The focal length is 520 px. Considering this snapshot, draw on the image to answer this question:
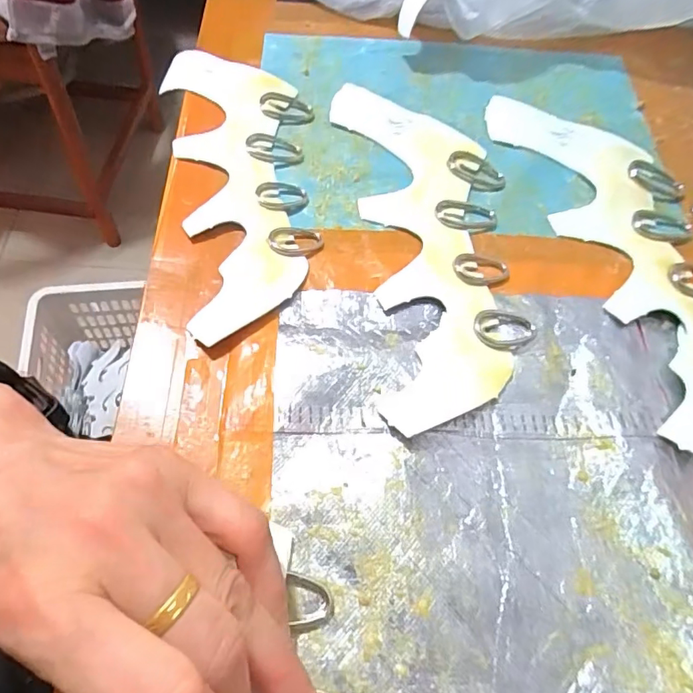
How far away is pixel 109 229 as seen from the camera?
3.820 feet

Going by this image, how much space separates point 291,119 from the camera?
314 millimetres

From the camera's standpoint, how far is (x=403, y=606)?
19.0 centimetres

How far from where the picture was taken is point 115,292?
2.787 feet

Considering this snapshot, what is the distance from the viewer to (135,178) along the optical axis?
1691 millimetres

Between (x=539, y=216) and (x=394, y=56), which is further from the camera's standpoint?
(x=394, y=56)

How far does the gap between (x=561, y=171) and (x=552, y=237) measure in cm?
5.1

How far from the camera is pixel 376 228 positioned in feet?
0.923

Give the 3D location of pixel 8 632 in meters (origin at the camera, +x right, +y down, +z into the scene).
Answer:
(-0.082, 0.069, 0.115)

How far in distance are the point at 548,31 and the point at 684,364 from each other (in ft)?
0.847

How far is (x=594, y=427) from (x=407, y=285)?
0.332 ft

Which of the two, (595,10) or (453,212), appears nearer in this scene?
(453,212)

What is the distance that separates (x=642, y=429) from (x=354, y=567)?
0.136 meters

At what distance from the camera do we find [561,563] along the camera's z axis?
209 mm

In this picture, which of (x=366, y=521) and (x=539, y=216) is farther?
(x=539, y=216)

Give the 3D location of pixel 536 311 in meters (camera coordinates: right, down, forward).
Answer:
(0.088, -0.017, 0.259)

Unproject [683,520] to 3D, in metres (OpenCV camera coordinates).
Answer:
(0.127, 0.067, 0.218)

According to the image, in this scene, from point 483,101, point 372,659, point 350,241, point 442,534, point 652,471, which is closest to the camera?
point 372,659

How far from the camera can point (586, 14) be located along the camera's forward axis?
0.356m

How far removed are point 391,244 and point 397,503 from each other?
0.435ft

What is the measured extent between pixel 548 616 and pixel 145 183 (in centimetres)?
180.3

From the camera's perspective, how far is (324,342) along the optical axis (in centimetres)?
23.9

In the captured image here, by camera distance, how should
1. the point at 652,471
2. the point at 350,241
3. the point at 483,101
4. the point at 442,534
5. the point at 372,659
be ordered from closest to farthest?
the point at 372,659, the point at 442,534, the point at 652,471, the point at 350,241, the point at 483,101
